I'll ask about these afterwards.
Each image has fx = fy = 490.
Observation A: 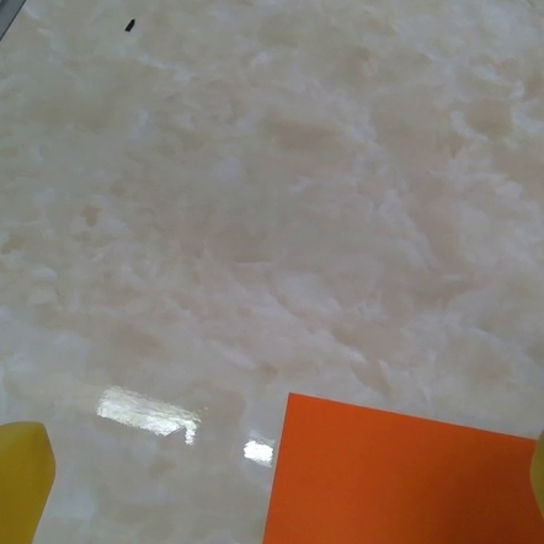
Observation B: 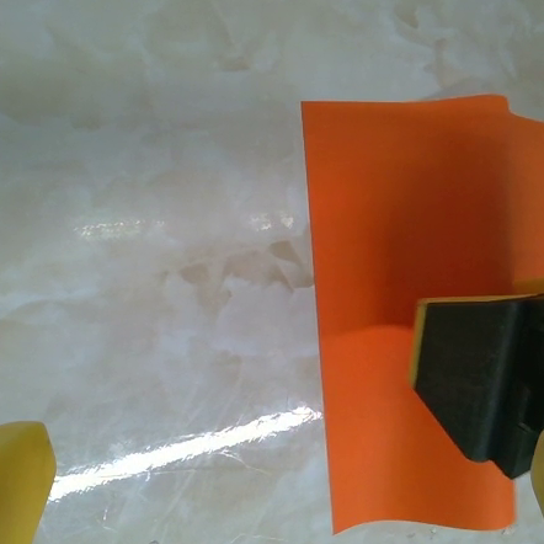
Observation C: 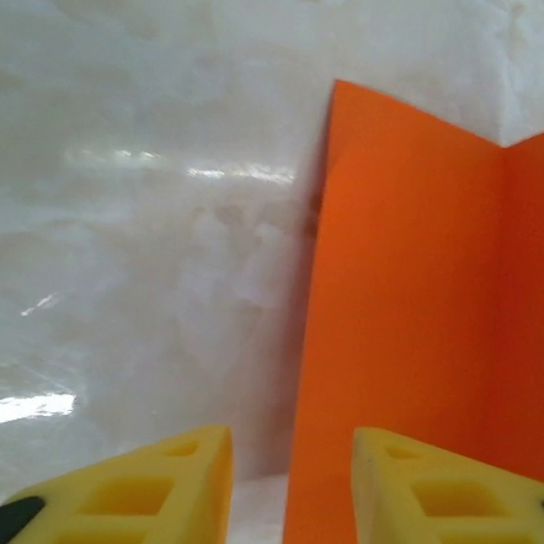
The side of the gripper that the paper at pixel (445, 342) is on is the right.
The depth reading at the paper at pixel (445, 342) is 190mm.
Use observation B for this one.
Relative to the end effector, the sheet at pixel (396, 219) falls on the right.
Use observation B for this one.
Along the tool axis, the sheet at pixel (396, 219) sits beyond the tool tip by 136mm.
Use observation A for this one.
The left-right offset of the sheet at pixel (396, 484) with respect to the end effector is 60mm to the right.
